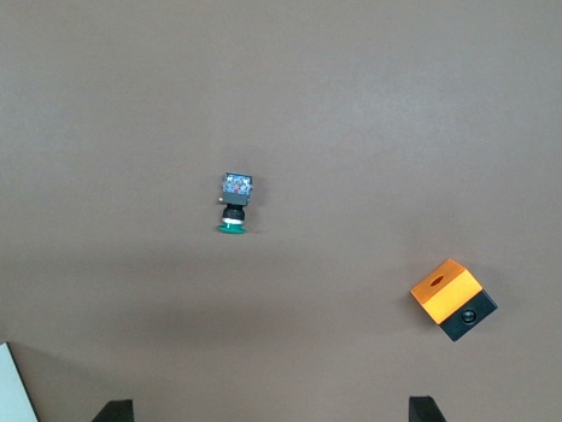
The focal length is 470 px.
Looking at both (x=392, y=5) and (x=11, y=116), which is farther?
(x=11, y=116)

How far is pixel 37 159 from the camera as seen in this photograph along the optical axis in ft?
2.177

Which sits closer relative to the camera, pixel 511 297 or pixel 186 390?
pixel 511 297

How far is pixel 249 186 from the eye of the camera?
622mm

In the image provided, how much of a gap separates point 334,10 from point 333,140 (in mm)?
167

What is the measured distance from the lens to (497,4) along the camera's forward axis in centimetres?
60.2

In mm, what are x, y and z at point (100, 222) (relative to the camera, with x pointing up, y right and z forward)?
(-17, -252, 665)

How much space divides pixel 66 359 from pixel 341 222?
0.450 m

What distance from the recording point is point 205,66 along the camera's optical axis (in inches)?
25.04

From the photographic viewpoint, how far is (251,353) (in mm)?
668

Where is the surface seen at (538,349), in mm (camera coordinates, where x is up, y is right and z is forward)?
(-197, 369, 638)

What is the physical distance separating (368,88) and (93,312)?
1.636 ft

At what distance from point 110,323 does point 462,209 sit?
52.5cm

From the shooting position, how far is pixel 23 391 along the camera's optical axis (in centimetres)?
68.3

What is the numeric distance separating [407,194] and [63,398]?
584mm

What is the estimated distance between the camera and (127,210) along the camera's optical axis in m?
0.661

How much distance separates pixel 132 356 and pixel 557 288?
0.617 m

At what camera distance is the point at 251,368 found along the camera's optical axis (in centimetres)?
67.0

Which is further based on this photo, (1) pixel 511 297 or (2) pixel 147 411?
(2) pixel 147 411

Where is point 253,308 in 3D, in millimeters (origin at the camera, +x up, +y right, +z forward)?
(-139, -38, 662)

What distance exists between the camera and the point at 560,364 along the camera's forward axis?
63.8 cm
